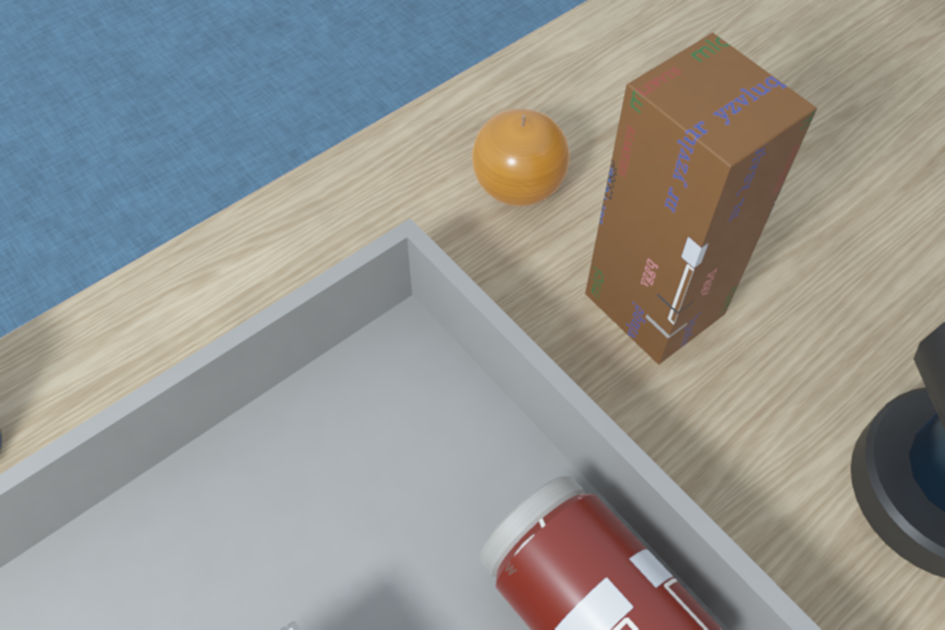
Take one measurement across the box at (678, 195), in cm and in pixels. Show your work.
Real size: about 11.0 cm
Endpoints: (611, 165), (761, 232)
Apparent size = sqrt((761 - 611)^2 + (232 - 165)^2) = 164 px
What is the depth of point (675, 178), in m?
0.524
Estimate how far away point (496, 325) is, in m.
0.591
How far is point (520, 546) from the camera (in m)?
0.511
